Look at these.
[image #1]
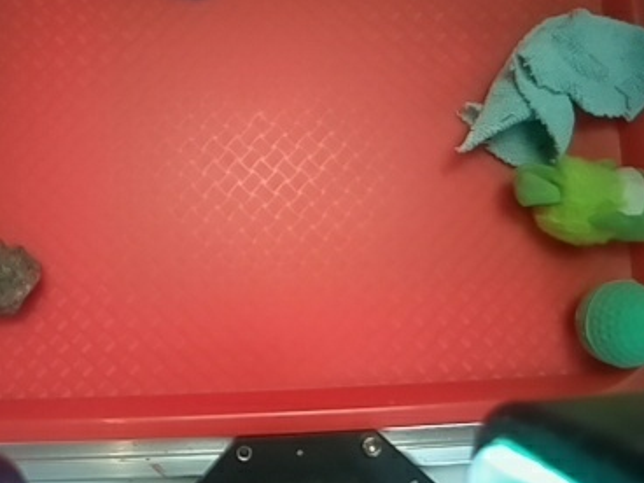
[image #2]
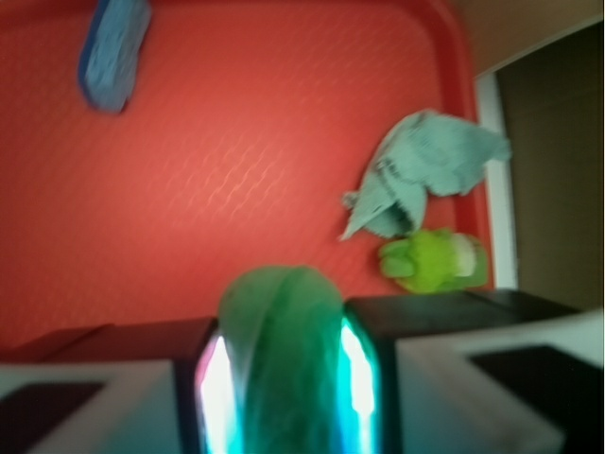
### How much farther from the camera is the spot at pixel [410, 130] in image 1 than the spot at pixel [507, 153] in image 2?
11cm.

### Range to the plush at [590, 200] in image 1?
27cm.

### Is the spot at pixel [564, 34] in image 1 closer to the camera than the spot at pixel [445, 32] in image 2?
No.

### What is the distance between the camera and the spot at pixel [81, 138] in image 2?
17cm.

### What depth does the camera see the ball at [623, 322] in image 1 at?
27cm.

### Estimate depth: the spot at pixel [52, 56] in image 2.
16cm.

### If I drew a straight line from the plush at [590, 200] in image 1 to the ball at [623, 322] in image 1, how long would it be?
6cm.

